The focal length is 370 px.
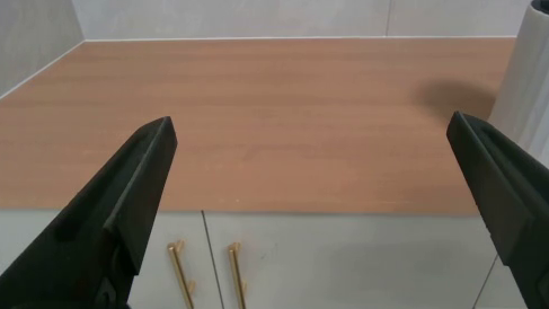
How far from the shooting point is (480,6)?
0.87m

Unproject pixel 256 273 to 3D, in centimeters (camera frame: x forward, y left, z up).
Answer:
(56.4, 2.7, -18.2)

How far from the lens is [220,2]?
91.2 centimetres

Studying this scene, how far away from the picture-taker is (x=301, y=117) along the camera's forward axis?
23.88 inches

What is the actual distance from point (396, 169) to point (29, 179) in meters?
0.50

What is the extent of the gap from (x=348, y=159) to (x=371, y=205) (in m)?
0.09

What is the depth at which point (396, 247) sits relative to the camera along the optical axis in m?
0.50

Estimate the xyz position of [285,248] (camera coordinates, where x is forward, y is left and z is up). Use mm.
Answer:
(516, -17, -133)

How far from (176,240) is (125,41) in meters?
0.68

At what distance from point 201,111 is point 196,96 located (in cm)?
5.9

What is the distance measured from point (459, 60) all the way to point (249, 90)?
48.2 cm

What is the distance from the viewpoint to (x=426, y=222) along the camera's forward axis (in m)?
0.47

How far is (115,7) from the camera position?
93.4 cm

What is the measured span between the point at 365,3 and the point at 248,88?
0.42 meters

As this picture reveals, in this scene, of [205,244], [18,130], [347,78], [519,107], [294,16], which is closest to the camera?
[519,107]

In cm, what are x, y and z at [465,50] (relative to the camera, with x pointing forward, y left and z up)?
(84.6, -45.8, 25.0)

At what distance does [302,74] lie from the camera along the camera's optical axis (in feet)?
2.47

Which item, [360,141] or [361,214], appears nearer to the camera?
[361,214]

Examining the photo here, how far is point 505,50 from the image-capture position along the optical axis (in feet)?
2.74

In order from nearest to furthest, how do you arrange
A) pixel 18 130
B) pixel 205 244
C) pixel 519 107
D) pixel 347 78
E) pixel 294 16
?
pixel 519 107, pixel 205 244, pixel 18 130, pixel 347 78, pixel 294 16

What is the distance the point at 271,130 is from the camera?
581 mm

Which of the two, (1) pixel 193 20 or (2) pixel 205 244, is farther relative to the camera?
(1) pixel 193 20

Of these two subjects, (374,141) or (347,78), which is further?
(347,78)
